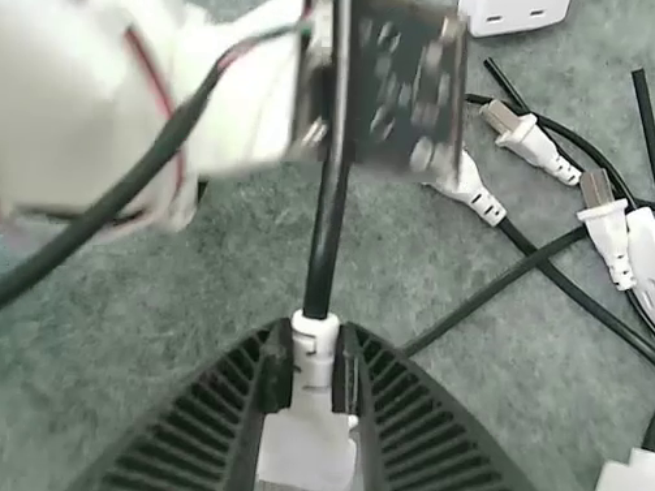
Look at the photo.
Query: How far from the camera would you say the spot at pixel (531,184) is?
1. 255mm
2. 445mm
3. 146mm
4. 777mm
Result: 1
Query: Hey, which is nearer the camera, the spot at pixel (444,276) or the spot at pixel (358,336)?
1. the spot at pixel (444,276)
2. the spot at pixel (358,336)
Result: 2
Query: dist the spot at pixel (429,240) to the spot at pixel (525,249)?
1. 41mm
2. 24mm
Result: 1
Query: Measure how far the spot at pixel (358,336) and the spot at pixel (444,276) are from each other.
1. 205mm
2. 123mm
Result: 2
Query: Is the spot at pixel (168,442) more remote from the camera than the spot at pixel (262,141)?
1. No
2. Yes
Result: 1
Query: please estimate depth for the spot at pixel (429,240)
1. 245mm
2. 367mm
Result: 1
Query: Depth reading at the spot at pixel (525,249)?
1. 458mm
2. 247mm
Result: 2
